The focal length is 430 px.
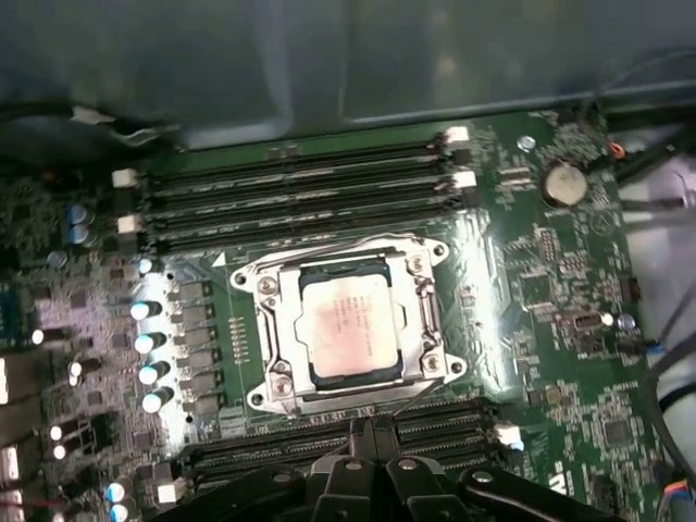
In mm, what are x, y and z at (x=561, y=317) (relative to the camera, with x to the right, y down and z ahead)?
(106, 25, 210)

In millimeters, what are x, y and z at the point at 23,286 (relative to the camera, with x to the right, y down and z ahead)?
(-149, 9, 196)

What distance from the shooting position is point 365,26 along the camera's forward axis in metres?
0.13

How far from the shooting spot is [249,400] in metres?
0.20

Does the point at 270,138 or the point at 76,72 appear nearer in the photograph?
the point at 76,72

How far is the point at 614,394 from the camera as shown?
0.21 m

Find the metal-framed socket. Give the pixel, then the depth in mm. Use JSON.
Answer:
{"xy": [266, 327], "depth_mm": 199}

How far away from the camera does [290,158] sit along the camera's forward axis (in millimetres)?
204

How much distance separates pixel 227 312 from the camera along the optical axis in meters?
0.20

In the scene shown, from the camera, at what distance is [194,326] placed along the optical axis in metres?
0.20

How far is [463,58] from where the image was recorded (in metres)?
0.16

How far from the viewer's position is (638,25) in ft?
0.50

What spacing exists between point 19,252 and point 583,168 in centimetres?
27.4

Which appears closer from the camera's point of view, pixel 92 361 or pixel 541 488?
pixel 541 488

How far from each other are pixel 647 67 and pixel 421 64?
112 millimetres

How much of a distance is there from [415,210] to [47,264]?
0.570ft

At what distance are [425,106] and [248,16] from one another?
0.332ft

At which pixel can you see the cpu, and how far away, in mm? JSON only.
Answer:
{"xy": [346, 327], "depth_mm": 196}

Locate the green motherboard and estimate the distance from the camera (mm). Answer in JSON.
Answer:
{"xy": [544, 283], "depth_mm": 211}

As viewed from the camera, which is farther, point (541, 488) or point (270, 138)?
point (270, 138)
